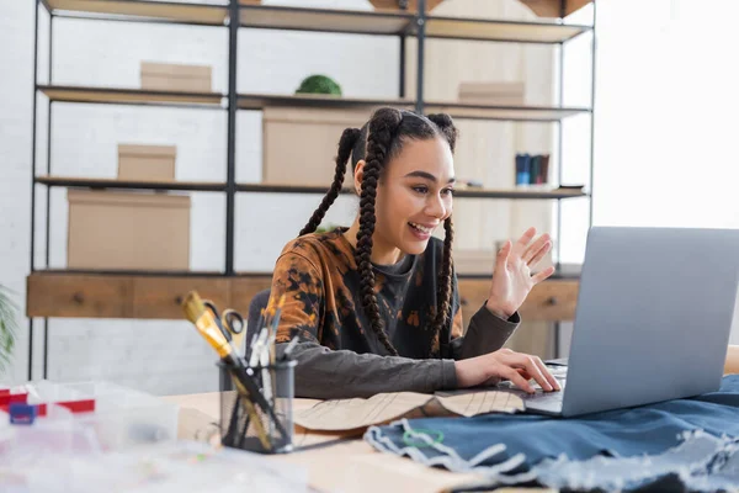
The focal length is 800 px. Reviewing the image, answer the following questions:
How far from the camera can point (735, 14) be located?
113 inches

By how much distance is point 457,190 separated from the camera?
11.0 feet

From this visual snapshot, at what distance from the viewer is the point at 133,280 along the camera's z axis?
10.1ft

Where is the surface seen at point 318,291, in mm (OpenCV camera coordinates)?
(-89, 78, 1392)

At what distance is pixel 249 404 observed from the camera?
30.8 inches

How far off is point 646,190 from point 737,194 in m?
0.53

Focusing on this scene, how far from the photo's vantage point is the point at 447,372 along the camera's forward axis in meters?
1.12

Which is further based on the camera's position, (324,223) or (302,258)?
(324,223)

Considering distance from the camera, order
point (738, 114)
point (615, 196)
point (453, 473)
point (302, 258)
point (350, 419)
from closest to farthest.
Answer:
point (453, 473)
point (350, 419)
point (302, 258)
point (738, 114)
point (615, 196)

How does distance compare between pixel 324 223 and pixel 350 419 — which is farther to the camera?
pixel 324 223

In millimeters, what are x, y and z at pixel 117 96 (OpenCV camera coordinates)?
(-1047, -622, 3318)

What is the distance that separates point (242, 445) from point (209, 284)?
236 centimetres

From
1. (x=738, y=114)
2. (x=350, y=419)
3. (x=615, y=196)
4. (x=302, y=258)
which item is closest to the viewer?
(x=350, y=419)

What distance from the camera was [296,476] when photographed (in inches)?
24.0

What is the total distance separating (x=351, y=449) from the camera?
82 cm

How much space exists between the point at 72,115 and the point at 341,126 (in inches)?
52.2

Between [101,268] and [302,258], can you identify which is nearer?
[302,258]

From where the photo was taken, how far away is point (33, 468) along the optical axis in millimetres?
616

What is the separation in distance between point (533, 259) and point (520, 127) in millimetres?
2592

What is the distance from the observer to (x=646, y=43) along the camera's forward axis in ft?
11.0

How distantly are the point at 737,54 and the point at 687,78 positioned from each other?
10.4 inches

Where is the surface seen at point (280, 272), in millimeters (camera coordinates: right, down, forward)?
(-154, 46, 1381)

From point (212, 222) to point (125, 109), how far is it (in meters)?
0.67
